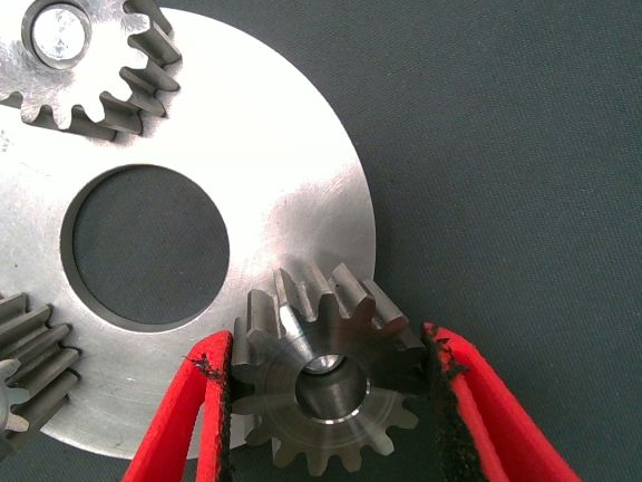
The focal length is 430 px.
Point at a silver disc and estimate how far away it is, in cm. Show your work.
Location: (249, 129)
Edges: (18, 291), (303, 77)
Size in the image = √((303 − 18)² + (291 − 77)²) = 356 px
Real size ≈ 10.7 cm
Depth = focal length × real size ÷ size in the image = 430 × 10.7 ÷ 356 = 12.9 cm
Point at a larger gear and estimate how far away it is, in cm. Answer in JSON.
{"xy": [78, 49], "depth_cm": 9.6}
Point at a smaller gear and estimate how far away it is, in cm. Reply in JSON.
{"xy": [1, 378], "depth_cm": 10.7}
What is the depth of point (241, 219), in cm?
12.8
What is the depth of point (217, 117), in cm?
12.4
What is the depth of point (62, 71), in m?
0.096
